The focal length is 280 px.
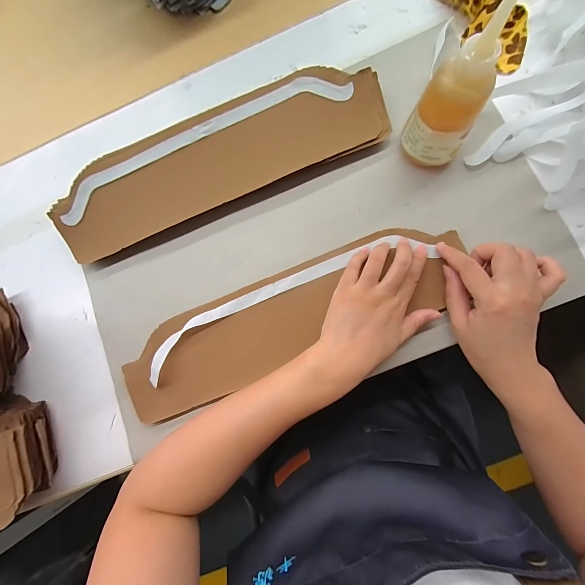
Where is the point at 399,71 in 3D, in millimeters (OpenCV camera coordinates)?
(134, -279, 351)

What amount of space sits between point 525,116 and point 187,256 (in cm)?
42.9

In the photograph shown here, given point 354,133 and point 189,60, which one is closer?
point 354,133

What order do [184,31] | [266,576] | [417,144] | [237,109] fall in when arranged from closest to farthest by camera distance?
[266,576], [417,144], [237,109], [184,31]

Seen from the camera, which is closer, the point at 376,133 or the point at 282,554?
the point at 282,554

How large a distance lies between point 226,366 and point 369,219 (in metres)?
0.24

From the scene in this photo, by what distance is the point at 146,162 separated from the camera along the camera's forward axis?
0.35m

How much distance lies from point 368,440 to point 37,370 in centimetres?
43.8

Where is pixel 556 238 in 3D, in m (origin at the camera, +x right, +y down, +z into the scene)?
(0.293, -0.060, 0.310)

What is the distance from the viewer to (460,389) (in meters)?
0.47

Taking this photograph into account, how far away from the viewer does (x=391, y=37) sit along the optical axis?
0.35 meters

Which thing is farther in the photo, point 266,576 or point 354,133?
point 354,133

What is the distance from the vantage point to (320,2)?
1.221ft

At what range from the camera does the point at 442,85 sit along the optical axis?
0.25 m

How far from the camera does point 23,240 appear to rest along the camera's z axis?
39.1 cm

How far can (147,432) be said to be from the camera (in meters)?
0.33

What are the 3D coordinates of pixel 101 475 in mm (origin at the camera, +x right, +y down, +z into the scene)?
(-236, 226, 345)

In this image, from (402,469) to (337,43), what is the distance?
1.697 feet

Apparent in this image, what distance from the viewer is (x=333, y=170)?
341mm

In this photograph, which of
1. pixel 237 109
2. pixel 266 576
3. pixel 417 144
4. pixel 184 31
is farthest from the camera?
pixel 184 31

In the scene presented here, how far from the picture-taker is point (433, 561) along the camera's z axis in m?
0.19

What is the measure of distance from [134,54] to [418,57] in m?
0.39

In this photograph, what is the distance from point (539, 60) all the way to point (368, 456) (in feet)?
1.68
